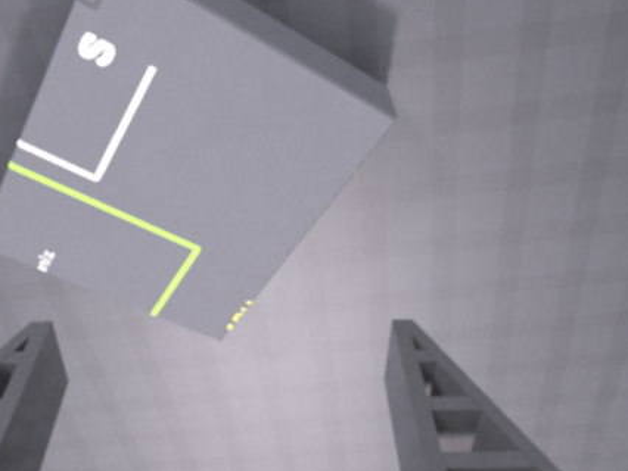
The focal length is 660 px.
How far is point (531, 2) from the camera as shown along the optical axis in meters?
0.21

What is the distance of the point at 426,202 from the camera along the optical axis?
0.25 m

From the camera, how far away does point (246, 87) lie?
0.19m

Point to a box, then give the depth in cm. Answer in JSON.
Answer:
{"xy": [179, 143], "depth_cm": 20.4}

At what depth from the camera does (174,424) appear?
329mm

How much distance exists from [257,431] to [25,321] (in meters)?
0.13

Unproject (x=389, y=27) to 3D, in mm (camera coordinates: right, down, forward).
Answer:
(24, -65, 210)

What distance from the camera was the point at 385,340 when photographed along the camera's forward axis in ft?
0.98

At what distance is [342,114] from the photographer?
0.659 ft

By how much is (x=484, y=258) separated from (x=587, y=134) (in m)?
0.06

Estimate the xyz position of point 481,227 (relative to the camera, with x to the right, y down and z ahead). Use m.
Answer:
(0.065, -0.003, 0.261)

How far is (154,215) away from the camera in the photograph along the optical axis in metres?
0.22

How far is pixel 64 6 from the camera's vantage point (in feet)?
0.65
